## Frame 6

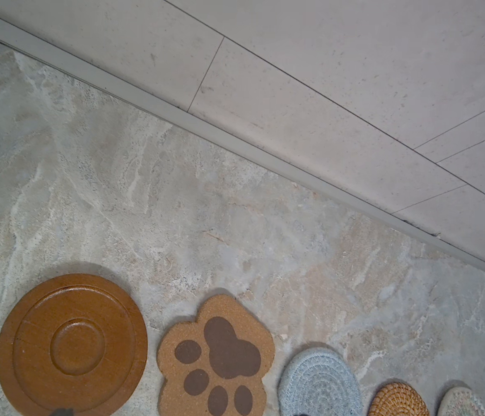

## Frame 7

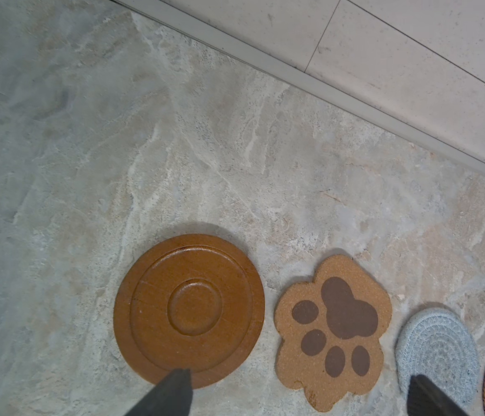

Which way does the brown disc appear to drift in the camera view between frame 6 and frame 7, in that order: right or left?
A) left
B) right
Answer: B
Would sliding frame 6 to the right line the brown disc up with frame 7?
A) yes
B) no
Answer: A
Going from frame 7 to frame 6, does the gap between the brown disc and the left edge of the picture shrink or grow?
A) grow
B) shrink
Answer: B
